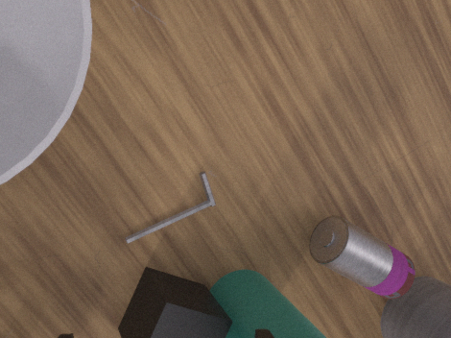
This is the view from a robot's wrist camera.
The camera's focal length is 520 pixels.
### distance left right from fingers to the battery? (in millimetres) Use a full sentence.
The horizontal offset in the image from the tool tip to the battery is 99mm to the right.

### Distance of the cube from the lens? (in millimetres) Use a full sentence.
The depth of the cube is 224mm.

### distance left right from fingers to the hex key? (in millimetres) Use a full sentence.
For the fingers to line up with the hex key, the hand should shift 9mm to the right.

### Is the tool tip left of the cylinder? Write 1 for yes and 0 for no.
1

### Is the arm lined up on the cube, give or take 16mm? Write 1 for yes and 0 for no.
0

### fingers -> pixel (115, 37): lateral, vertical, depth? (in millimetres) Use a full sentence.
My fingers reach pixel (115, 37) once I move 20mm to the left, 81mm up and 92mm forward.

